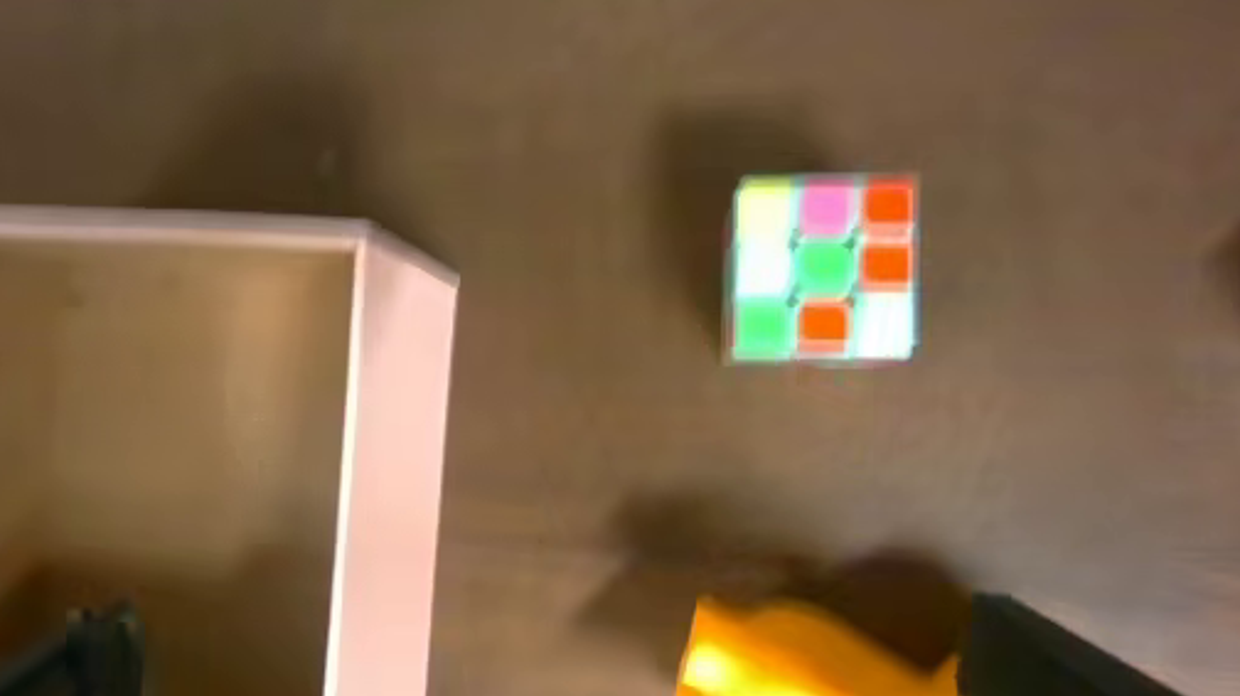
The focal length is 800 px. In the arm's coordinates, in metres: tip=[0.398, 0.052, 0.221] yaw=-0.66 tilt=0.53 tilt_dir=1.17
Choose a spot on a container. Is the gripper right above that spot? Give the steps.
Container: at (136, 392)
Spot straight below the gripper: (618, 485)
Offset right in the picture ≈ -0.215 m
Offset up in the picture ≈ 0.038 m
Picture right, in the arm's axes = (cos(yaw), sin(yaw)) = (cos(-0.66), sin(-0.66)) = (0.790, -0.613)
Picture up, in the arm's axes = (-sin(yaw), cos(yaw)) = (0.613, 0.790)
Move = offset right * picture right + offset up * picture up = -0.215 * (0.790, -0.613) + 0.038 * (0.613, 0.790) = (-0.147, 0.162) m
Goal = tip + move = (0.398, 0.052) + (-0.147, 0.162) = (0.251, 0.214) m
Distance to move = sqrt((-0.147)^2 + 0.162^2) = 0.219 m
Lined up (within 0.02 m)? 0.219 >= 0.02, so no
